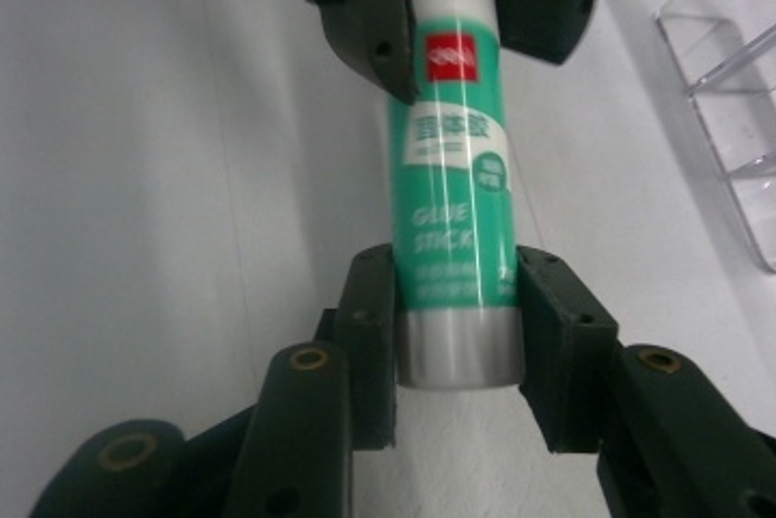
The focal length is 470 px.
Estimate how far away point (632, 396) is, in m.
0.060
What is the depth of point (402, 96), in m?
0.079
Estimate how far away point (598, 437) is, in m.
0.072
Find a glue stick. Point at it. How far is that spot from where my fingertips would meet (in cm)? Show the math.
Where the fingertips would meet: pixel (450, 285), depth: about 11.2 cm
Glue stick: pixel (460, 322), depth: about 7.5 cm
Forward = object depth - fingertip depth = 7.5 - 11.2 = -3.7 cm
Right of the fingertips: about -0.1 cm
Down from the fingertips: about 0.4 cm
Distance = sqrt(forward^2 + right^2 + down^2) = sqrt((-3.7)^2 + (-0.1)^2 + 0.4^2) = 3.7 cm
